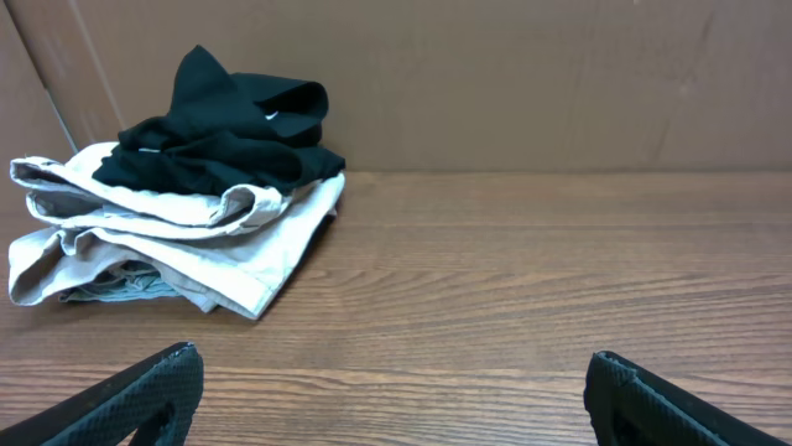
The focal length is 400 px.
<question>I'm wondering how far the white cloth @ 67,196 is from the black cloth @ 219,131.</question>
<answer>Approximately 134 mm.</answer>
